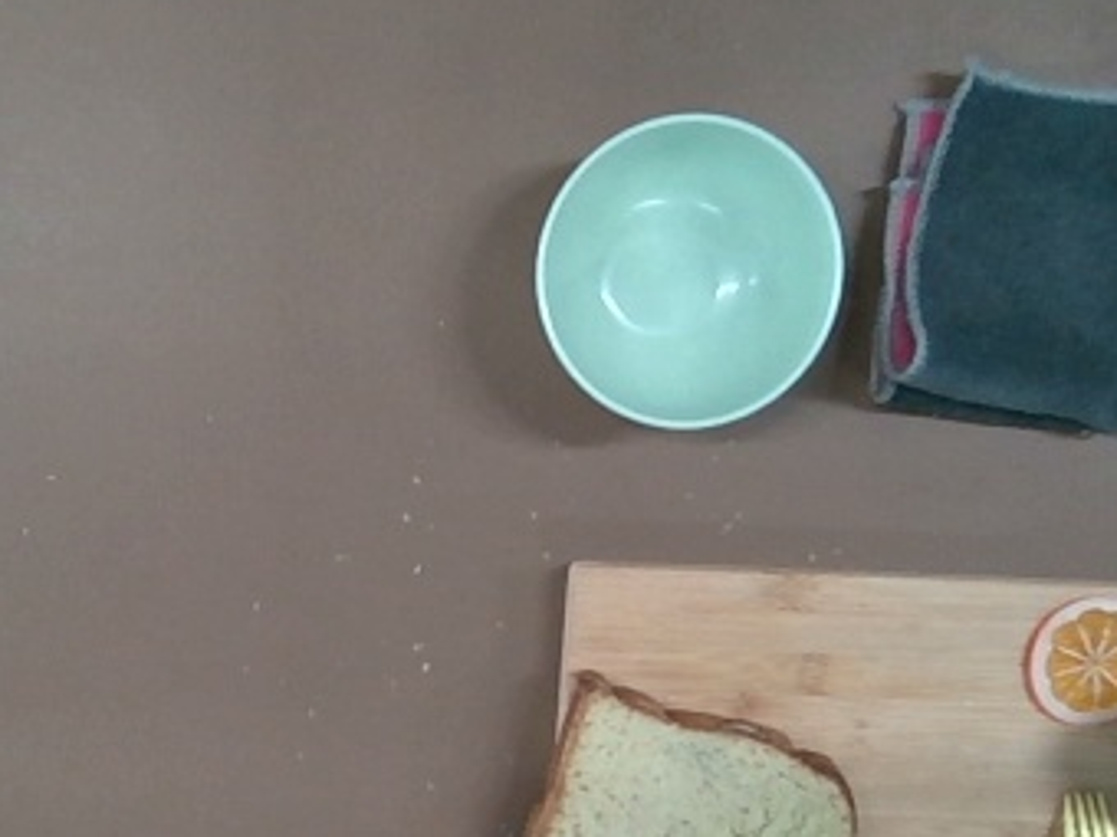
Operator: Answer down or up: on screen, which way is the slice from the cutting board at <882, 671>? Format: JSON
Robot: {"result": "down"}
Operator: The round blue bowl at <691, 234> doesn't move. Which direction in the frame, up or down, does the cutting board at <882, 671> have to travel to reach it? Format: JSON
Robot: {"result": "up"}
Operator: Look at the round blue bowl at <691, 234>: is the cutting board at <882, 671> to its left or its right in the photo? Format: JSON
Robot: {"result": "right"}
Operator: Toward which side of the frame must the cutting board at <882, 671> be moved to get to the slice? Say left or right. Format: JSON
Robot: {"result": "left"}
Operator: Is the round blue bowl at <691, 234> too wide relative to a 8.2in gripper opening? Format: JSON
Robot: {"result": false}
